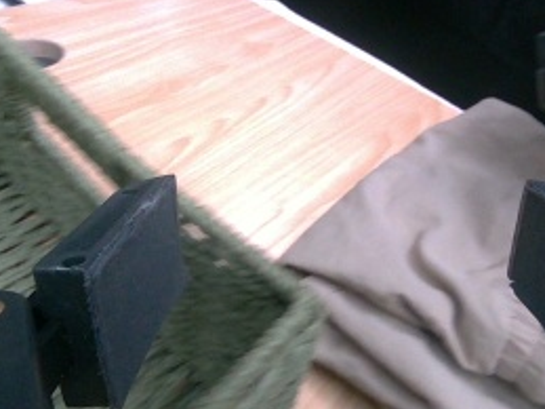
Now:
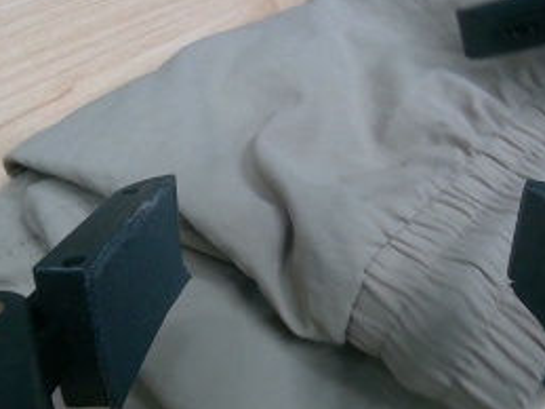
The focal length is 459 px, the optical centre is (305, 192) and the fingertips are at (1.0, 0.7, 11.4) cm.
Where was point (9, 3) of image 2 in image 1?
[226, 146]
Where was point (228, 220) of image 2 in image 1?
[428, 303]
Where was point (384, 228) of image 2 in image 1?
[510, 307]
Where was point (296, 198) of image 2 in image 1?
[460, 288]
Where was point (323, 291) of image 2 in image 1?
[485, 343]
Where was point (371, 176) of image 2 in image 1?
[485, 270]
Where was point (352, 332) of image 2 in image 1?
[500, 367]
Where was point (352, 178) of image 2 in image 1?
[475, 272]
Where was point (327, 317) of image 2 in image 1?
[487, 358]
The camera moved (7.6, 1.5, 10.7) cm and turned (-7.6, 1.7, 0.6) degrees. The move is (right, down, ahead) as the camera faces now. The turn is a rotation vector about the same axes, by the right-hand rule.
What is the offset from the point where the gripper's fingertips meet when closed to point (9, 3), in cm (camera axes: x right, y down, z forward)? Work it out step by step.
In image 1: (226, 146)
Lens distortion: small
Without the rotation = (226, 146) rotated by (7.6, -1.7, -0.6) degrees = (209, 84)
Shift in x = 209 - 9 = 200 px
Pixels from centre = 209 - 305 = -96 px
Depth = (focal length * move right - pixels from centre * move ahead) / shift = (459 * 7.6 - (-96) * 10.7) / 200 = (3488.4 - (-1027.2)) / 200 = 4515.6 / 200 = 22.6 cm
Right of the camera ≈ -14.8 cm
Down from the camera ≈ -9.4 cm
From the fingertips = (right, down, depth) - fingertips = (-14.8, -9.4, 22.6) - (1.0, 0.7, 11.4) = (-15.8, -10.1, 11.2) cm
Is that point where the fingertips would close? no
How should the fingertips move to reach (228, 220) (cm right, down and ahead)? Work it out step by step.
In image 1: (428, 303)
Lens distortion: small
Without the rotation = (428, 303) rotated by (7.6, -1.7, -0.6) degrees = (412, 238)
Shift in x = 412 - 228 = 184 px
Pixels from centre = 412 - 305 = 107 px
Depth = (focal length * move right - pixels from centre * move ahead) / shift = (459 * 7.6 - 107 * 10.7) / 184 = (3488.4 - 1144.9) / 184 = 2343.5 / 184 = 12.7 cm
Right of the camera = (x - centre x) * depth / focal length = (228 - 305) * 12.7 / 459 = -2.1 cm
Down from the camera = (y - centre y) * depth / focal length = (220 - 192) * 12.7 / 459 = 0.8 cm
From the fingertips = (right, down, depth) - fingertips = (-2.1, 0.8, 12.7) - (1.0, 0.7, 11.4) = (-3.1, 0.1, 1.3) cm
Is that point where the fingertips would close? maybe
